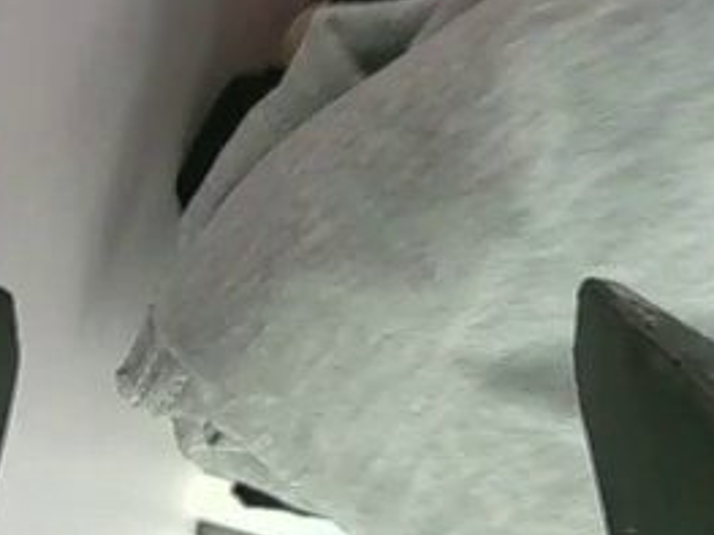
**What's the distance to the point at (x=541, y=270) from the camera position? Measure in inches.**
The depth is 7.1 inches.

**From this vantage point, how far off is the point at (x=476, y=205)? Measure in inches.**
7.0 inches from the camera.

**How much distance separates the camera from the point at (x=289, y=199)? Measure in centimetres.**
I'd estimate 18.8 centimetres.

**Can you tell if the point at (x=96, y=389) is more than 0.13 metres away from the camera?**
Yes.

